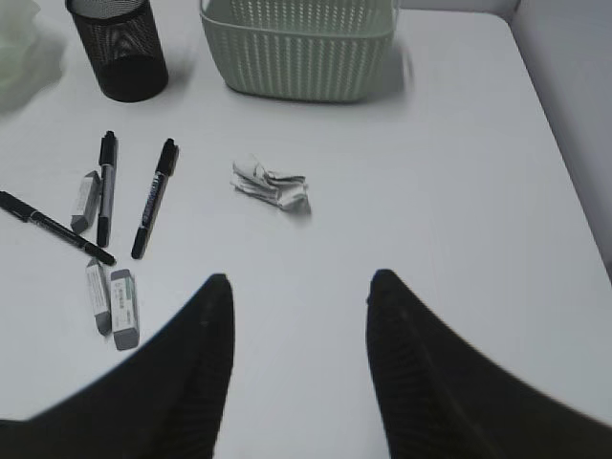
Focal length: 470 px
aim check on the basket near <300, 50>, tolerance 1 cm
no
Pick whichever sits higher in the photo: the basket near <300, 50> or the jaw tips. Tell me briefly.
The basket near <300, 50> is higher in the photo.
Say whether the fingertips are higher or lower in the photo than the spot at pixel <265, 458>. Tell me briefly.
The fingertips are higher in the photo.
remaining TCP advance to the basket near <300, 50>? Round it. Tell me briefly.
37 cm ahead.
